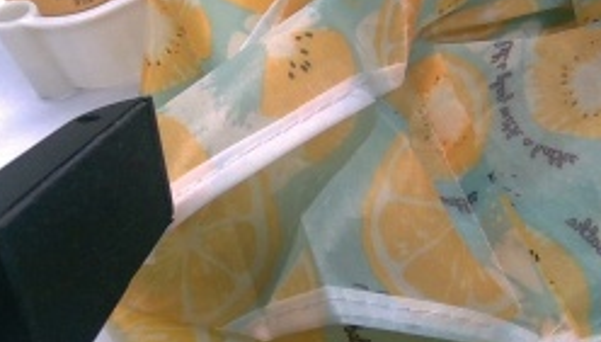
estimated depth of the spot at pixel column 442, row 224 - 5in
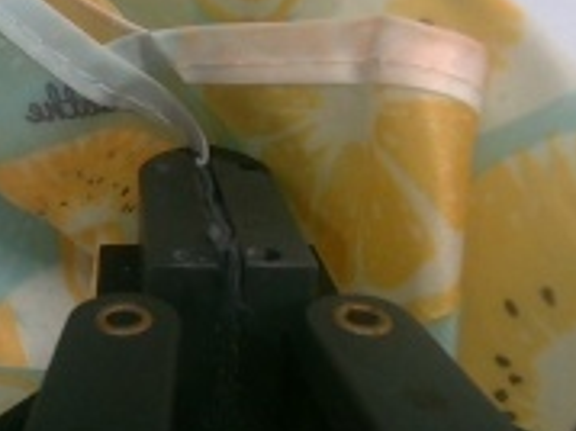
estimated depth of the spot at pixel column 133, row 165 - 4in
